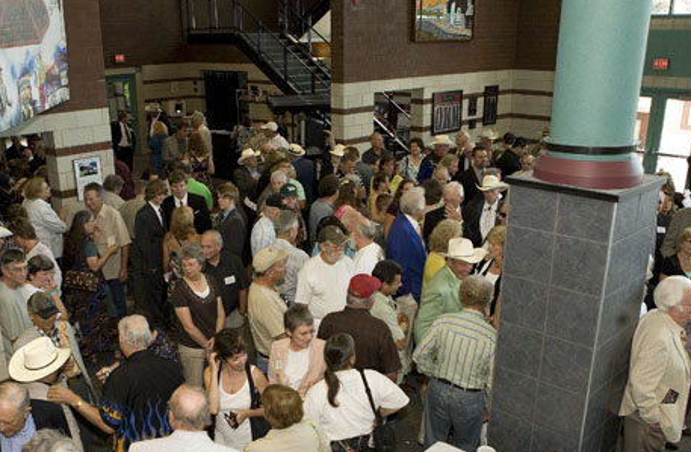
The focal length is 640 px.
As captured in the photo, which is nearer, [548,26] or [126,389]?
[126,389]

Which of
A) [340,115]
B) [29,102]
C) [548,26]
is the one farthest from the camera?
[548,26]

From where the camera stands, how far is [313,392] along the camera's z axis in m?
4.06

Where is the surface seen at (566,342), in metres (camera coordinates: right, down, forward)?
(1.45, 0.77, 4.26)

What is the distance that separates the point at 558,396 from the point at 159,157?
9.71 meters

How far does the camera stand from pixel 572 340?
422 centimetres

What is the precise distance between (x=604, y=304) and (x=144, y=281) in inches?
208

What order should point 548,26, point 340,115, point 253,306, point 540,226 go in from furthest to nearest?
point 548,26, point 340,115, point 253,306, point 540,226

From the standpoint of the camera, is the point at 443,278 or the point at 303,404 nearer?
the point at 303,404

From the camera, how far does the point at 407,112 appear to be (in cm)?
1815

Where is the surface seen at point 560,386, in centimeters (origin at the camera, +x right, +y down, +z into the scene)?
(145, 108, 435)

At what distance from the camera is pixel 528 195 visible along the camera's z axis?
429 centimetres

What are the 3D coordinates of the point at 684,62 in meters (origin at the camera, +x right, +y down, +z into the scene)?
(7.33, -3.53, 14.29)

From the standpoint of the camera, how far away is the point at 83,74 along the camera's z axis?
9.20 metres

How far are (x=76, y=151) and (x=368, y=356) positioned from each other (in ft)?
20.9

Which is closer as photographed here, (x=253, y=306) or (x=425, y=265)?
(x=253, y=306)

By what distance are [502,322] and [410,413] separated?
2205 mm

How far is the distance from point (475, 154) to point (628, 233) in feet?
18.3

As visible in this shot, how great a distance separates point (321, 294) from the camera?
5.58m

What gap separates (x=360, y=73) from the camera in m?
12.6

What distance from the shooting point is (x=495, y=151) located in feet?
39.4

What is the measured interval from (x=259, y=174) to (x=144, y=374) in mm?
5972

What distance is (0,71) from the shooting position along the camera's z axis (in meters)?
6.46
